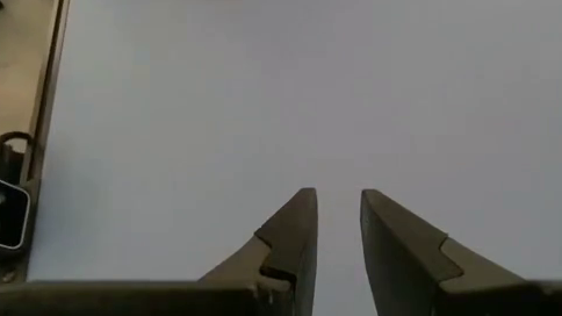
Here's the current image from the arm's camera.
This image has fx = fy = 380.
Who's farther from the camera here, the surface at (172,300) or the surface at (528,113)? The surface at (528,113)
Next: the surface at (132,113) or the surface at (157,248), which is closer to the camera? The surface at (157,248)
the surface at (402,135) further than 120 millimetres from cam Yes
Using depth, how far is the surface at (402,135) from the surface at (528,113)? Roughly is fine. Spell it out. Seventy-four millimetres
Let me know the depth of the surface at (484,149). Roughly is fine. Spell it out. Two hundred nine millimetres
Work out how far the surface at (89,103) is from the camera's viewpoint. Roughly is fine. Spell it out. Three hundred nineteen millimetres
